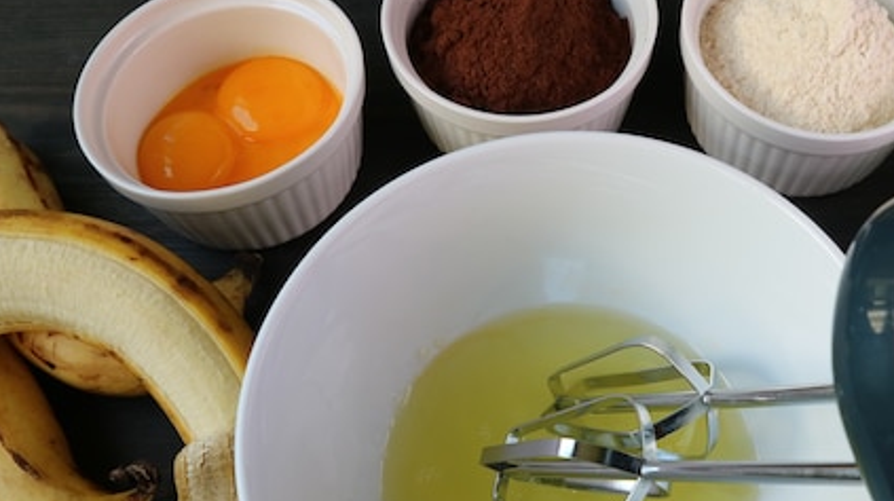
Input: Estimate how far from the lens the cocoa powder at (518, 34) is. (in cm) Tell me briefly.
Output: The depth of the cocoa powder at (518, 34) is 44 cm.
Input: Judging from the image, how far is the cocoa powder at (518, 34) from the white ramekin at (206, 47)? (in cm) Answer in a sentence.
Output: Taking depth into account, the cocoa powder at (518, 34) and the white ramekin at (206, 47) are 11 cm apart.
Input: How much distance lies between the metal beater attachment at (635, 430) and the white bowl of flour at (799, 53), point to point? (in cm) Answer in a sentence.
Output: The white bowl of flour at (799, 53) lies at a distance from the metal beater attachment at (635, 430) of about 14 cm.
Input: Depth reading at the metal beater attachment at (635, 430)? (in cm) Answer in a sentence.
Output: From the viewpoint of this photo, the metal beater attachment at (635, 430) is 40 cm away.
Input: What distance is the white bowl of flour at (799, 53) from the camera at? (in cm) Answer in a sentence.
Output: The white bowl of flour at (799, 53) has a depth from the camera of 44 cm.
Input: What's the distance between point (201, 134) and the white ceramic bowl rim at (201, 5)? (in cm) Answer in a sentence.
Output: In the real scene, point (201, 134) and the white ceramic bowl rim at (201, 5) are separated by 4 cm, point to point.
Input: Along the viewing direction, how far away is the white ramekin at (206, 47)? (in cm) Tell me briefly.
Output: The depth of the white ramekin at (206, 47) is 46 cm.
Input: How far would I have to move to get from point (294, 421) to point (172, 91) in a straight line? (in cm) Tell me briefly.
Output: The straight-line distance between point (294, 421) and point (172, 91) is 16 cm.
